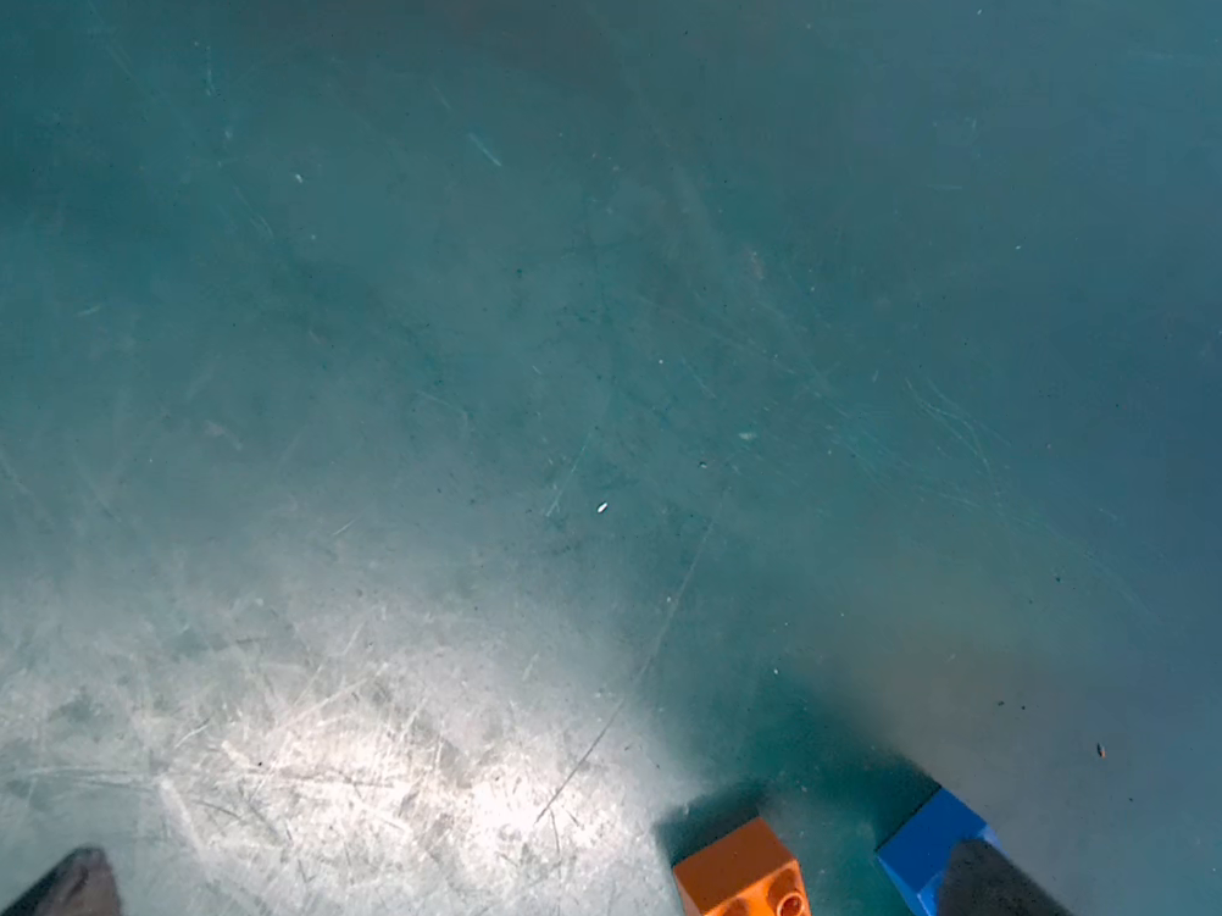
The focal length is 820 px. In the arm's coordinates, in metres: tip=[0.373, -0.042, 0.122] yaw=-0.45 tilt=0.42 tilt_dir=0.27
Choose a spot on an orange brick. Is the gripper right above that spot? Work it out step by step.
Orange brick: at (748, 905)
Where the gripper would land: (385, 506)
Error right in the picture ~ 0.096 m
Error up in the picture ~ -0.116 m
Picture right, in the arm's axes = (cos(yaw), sin(yaw)) = (cos(-0.45), sin(-0.45)) = (0.900, -0.435)
Picture up, in the arm's axes = (-sin(yaw), cos(yaw)) = (0.435, 0.900)
Move = error right * picture right + error up * picture up = 0.096 * (0.900, -0.435) + (-0.116) * (0.435, 0.900) = (0.036, -0.146) m
Target = tip + move = (0.373, -0.042) + (0.036, -0.146) = (0.409, -0.188) m
Distance to move = sqrt(0.036**2 + (-0.146)**2) = 0.150 m
Lined up (within 0.02 m)? 0.150 >= 0.02, so no
